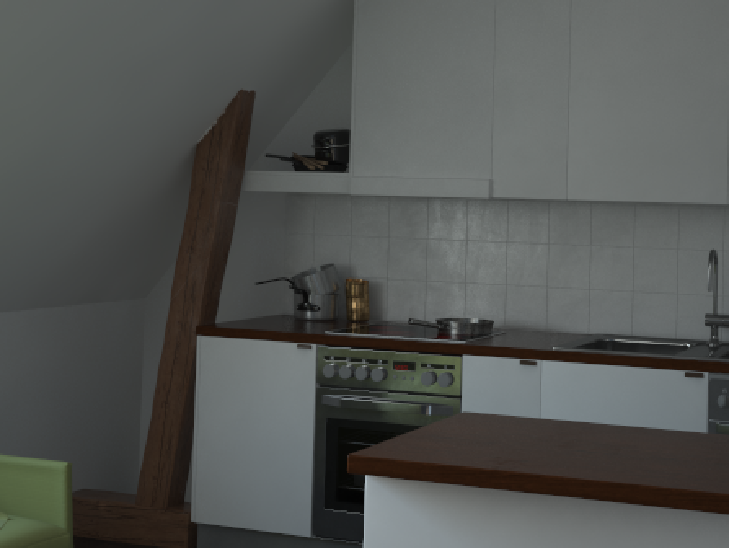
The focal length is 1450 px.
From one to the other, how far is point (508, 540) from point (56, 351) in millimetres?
3579

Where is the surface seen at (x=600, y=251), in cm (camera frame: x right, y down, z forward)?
(96, -9, 589)

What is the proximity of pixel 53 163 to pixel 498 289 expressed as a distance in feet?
6.41

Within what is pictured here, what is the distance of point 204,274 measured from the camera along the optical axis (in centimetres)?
591

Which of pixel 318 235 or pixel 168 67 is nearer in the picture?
pixel 168 67

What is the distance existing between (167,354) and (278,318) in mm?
519

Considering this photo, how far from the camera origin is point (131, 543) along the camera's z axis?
6.05 meters

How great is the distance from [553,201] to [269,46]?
4.36ft

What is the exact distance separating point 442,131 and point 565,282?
0.84 meters

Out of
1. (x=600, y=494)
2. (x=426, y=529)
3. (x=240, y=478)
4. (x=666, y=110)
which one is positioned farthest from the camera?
(x=240, y=478)

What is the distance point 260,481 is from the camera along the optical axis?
569cm

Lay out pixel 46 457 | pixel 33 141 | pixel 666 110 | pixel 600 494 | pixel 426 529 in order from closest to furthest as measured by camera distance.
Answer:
pixel 600 494 → pixel 426 529 → pixel 33 141 → pixel 666 110 → pixel 46 457

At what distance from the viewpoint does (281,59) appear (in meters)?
5.89

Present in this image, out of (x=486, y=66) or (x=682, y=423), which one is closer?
(x=682, y=423)

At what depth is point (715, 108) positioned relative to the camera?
523 centimetres

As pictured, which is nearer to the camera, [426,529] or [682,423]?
[426,529]

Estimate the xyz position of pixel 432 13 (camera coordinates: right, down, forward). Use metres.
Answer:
(0.27, -1.03, 5.64)

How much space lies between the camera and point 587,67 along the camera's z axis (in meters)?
5.41

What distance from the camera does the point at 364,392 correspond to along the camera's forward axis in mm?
5505

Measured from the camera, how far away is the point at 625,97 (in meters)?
5.36

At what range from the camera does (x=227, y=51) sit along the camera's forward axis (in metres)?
5.49

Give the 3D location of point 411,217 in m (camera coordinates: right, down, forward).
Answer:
(0.20, -0.24, 6.20)

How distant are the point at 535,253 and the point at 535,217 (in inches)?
5.8
